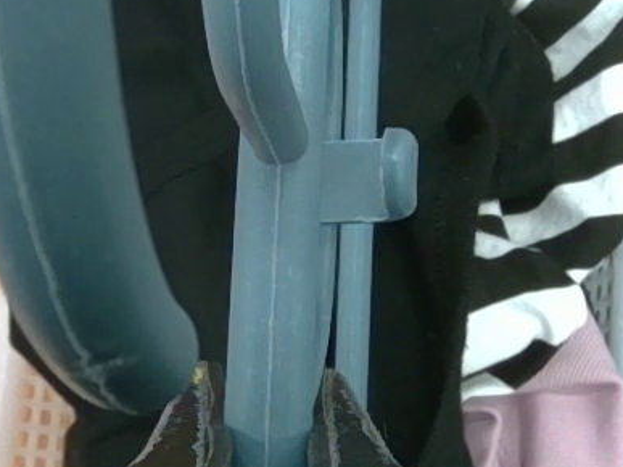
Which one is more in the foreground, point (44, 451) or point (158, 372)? Point (158, 372) is closer.
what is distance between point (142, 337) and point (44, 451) About 38.3 centimeters.
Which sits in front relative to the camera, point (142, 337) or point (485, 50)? Point (142, 337), it seems.
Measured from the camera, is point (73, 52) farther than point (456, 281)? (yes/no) No.
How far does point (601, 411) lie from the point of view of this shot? Looks like 37.2 centimeters.
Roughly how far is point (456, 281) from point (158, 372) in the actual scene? 25.7 centimeters
